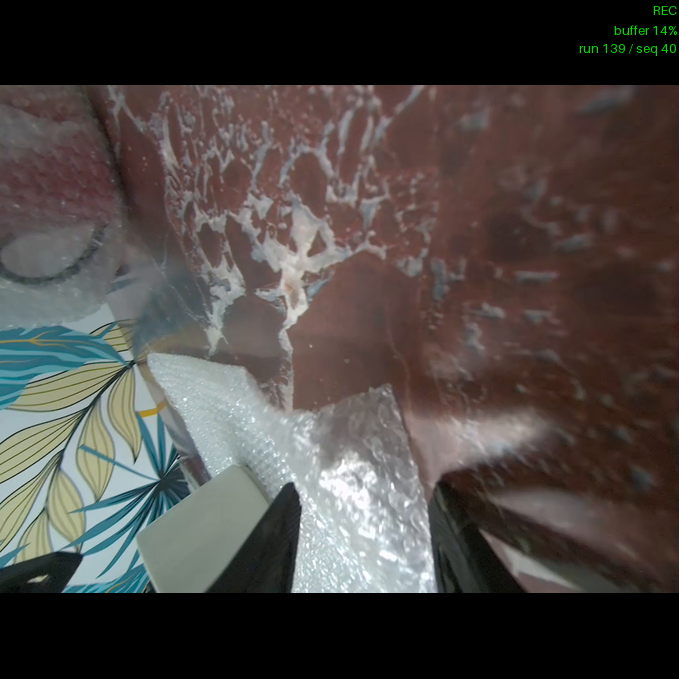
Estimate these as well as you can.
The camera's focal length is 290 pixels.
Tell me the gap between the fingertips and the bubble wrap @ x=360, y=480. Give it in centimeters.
3.0 centimetres
